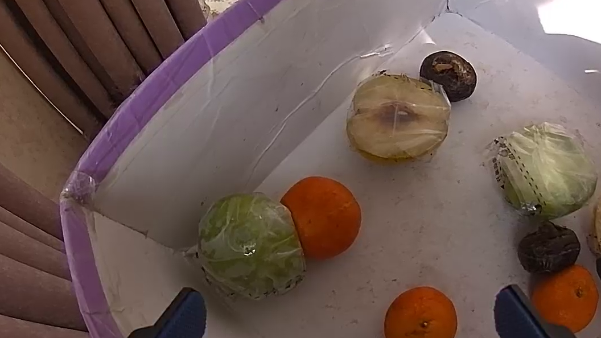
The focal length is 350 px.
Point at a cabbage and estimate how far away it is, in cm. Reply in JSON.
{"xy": [250, 251], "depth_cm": 15.7}
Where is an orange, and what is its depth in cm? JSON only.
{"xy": [421, 320], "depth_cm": 15.8}
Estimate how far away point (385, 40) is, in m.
0.24
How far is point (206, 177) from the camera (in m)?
0.17
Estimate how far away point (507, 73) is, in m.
0.25
